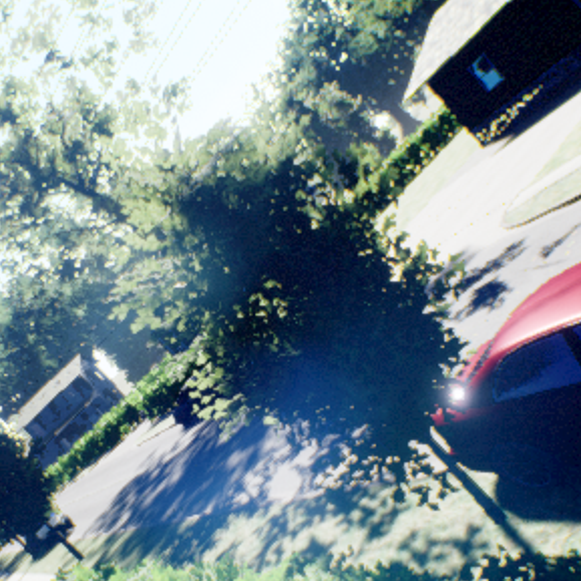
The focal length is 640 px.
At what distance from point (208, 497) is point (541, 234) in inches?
400

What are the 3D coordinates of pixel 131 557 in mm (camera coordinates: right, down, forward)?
(-4383, 7399, 16552)

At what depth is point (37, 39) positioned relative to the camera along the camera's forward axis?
30.9 m

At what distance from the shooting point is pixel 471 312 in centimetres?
1403

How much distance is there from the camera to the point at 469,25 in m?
32.7

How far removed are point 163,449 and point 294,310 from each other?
26.0 m

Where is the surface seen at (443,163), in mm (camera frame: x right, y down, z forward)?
(9293, -7695, 44339)

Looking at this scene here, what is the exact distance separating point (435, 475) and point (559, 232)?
31.5 feet

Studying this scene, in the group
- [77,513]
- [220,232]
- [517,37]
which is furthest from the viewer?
[77,513]

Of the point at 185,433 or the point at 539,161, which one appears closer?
the point at 539,161

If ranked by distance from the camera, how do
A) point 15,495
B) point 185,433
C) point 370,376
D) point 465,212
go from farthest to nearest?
point 185,433, point 465,212, point 15,495, point 370,376

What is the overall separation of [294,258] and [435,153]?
52315 mm

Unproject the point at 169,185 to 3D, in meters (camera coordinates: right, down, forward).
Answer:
(-1.14, -0.94, 5.99)

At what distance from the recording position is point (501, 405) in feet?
22.2

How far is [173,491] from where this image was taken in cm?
2039

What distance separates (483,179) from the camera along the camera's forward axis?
27215mm

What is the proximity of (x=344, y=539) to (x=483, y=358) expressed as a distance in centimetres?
358

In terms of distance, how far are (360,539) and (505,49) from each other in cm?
2892

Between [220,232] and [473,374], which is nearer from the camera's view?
[220,232]

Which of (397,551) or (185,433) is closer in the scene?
(397,551)

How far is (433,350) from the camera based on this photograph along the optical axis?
6314mm

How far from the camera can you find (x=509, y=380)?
665 cm

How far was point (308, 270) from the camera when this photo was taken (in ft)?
20.6
